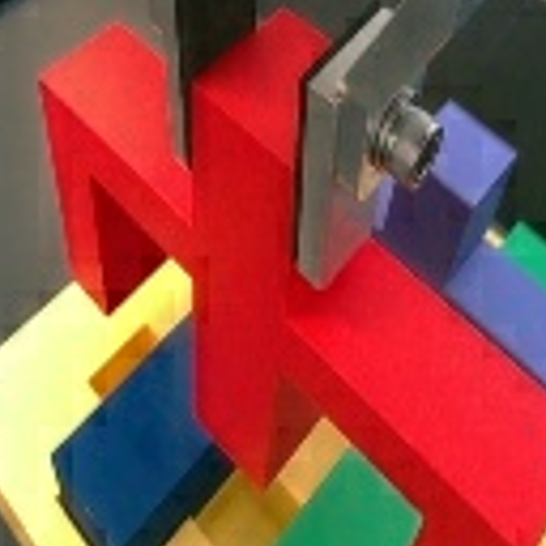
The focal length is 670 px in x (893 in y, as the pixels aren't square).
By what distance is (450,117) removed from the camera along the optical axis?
257 millimetres

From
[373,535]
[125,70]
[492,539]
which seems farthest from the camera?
[373,535]

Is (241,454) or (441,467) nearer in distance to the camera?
(441,467)

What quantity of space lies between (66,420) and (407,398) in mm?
166

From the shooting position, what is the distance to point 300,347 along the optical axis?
15.3cm

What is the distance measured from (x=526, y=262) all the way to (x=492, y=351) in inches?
5.94

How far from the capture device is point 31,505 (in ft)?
0.802

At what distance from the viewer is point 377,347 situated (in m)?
0.150

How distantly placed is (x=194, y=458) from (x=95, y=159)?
0.291ft

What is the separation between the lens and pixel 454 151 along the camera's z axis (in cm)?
24.7

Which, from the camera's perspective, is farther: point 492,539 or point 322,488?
point 322,488

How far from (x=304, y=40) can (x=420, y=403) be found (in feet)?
0.210

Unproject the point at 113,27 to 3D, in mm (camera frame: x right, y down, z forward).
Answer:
(-48, -55, 198)

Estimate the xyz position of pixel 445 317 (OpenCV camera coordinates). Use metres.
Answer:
(0.040, 0.008, 0.156)

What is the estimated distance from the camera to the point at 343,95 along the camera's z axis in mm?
109

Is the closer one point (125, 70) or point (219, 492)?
point (125, 70)

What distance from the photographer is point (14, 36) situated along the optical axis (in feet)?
1.494

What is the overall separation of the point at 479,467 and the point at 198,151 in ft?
0.255

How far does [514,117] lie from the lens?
1.283 ft

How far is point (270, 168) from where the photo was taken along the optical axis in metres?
0.133

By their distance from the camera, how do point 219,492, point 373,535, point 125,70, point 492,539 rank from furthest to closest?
point 219,492 → point 373,535 → point 125,70 → point 492,539

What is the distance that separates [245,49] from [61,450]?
135mm

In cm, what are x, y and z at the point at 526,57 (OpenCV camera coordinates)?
(13.8, -8.8, 37.5)
